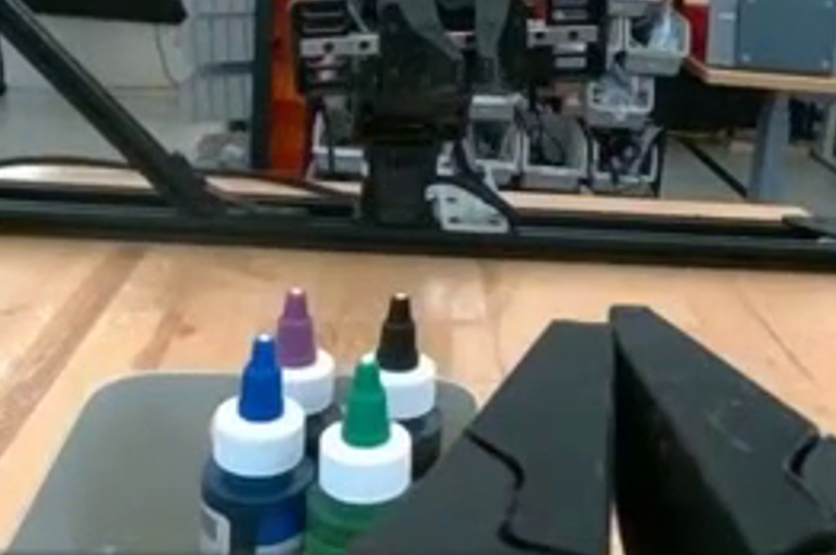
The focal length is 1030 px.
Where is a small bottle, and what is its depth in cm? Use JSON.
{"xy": [256, 476], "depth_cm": 30.6}
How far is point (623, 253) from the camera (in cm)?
77.7
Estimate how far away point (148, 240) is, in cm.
73.6
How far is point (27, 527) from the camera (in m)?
0.296
